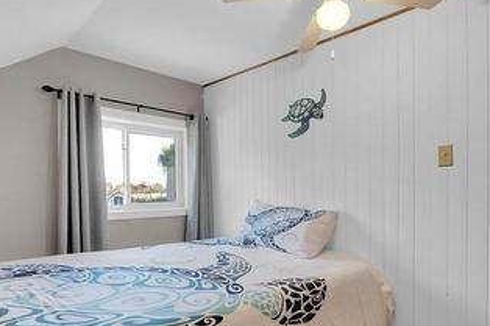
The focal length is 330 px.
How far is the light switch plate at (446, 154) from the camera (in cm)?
194.0
